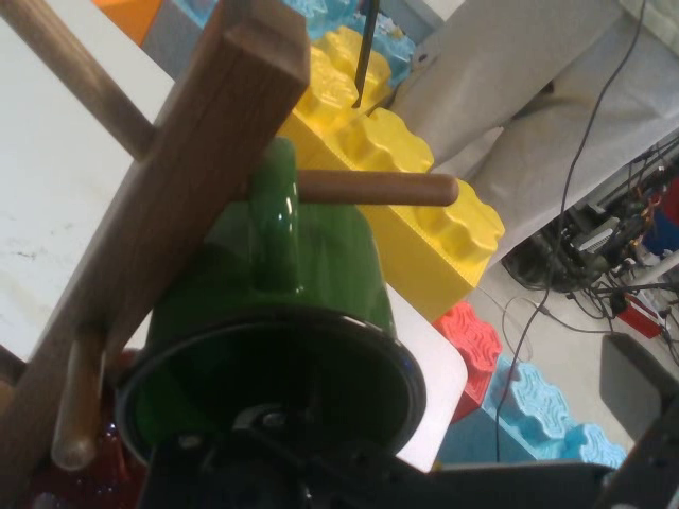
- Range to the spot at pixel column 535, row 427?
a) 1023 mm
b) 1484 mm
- a)
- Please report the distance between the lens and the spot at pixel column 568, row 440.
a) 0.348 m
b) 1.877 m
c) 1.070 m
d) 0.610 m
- c)
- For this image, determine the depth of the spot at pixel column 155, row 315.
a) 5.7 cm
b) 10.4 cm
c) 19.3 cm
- c)
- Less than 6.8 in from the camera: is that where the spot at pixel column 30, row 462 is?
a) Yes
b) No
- b)
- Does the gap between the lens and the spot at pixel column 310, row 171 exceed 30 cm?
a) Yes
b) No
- b)
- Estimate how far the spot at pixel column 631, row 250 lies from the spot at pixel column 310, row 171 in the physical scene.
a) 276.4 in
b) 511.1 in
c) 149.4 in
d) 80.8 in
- d)
